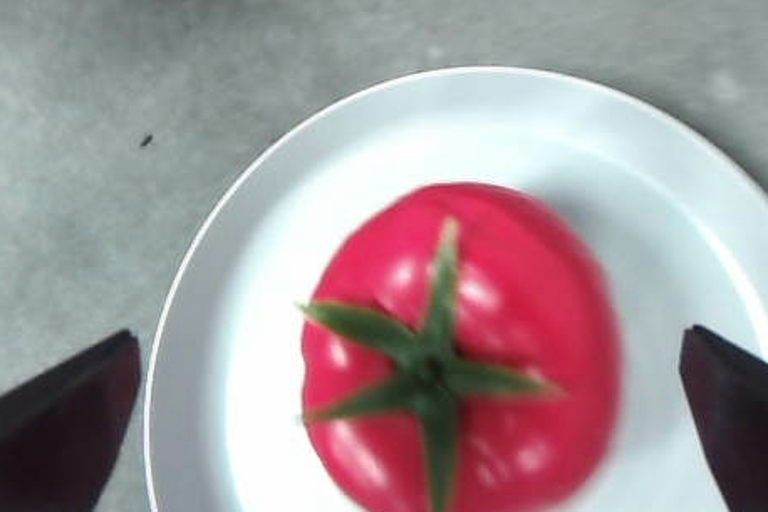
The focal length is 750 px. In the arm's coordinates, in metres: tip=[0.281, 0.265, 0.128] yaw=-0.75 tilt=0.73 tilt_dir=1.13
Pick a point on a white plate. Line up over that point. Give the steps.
White plate: at (222, 326)
Going straight down, the gripper lands at: (454, 366)
Offset right in the picture ≈ -0.084 m
Offset up in the picture ≈ 0.016 m
Picture right, in the arm's axes = (cos(yaw), sin(yaw)) = (cos(-0.75), sin(-0.75)) = (0.732, -0.682)
Picture up, in the arm's axes = (-sin(yaw), cos(yaw)) = (0.682, 0.732)
Move = offset right × picture right + offset up × picture up = -0.084 × (0.732, -0.682) + 0.016 × (0.682, 0.732) = (-0.051, 0.069) m
Target = tip + move = (0.281, 0.265) + (-0.051, 0.069) = (0.230, 0.334) m
Distance to move = √((-0.051)² + 0.069²) = 0.086 m
Lined up to begin with (within 0.02 m)? 0.086 ≥ 0.02, so no
